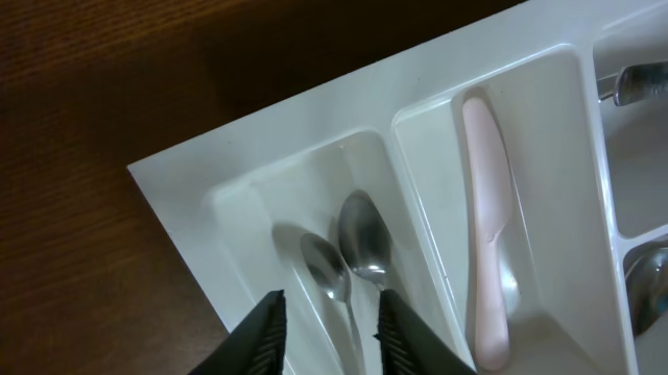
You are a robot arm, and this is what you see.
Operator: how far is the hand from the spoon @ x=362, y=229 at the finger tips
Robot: around 9.2 cm
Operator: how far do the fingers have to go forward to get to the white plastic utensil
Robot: around 10.1 cm
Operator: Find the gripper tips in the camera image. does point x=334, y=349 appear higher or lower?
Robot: lower
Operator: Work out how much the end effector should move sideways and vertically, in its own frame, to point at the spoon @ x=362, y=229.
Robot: right: 1.5 cm and down: 3.0 cm
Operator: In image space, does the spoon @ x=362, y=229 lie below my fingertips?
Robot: no
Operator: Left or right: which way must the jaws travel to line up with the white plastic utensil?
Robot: right
